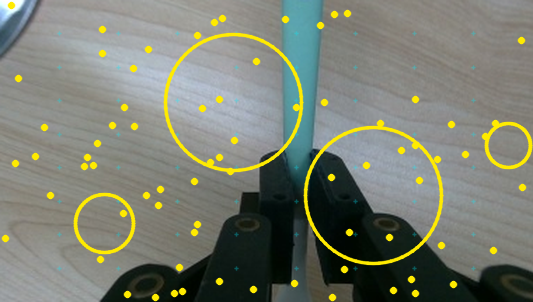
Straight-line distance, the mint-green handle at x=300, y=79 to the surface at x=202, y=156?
7.9 cm.
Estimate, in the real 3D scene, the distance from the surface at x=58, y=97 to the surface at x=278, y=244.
14.3 cm.
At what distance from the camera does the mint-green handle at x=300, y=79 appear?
8.4 cm.
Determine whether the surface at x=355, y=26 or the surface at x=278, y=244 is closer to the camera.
The surface at x=278, y=244.
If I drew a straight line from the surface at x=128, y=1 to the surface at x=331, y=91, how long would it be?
11.4 cm.
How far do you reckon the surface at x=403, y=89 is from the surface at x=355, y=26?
3.9 cm.
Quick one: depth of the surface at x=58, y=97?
15.5 cm.
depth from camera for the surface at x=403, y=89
14.4 cm.
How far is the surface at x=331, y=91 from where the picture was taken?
14.6 cm.
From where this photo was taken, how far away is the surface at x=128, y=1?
15.8 cm.
